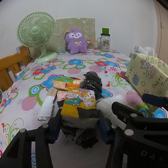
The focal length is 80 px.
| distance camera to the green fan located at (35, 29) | 10.9 inches |
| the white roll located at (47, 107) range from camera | 5.8 inches |
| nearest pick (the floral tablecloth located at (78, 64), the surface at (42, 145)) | the surface at (42, 145) |
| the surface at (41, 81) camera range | 10.2 inches |
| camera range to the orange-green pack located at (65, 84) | 7.4 inches |
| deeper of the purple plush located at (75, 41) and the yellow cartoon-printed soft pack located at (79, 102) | the purple plush |
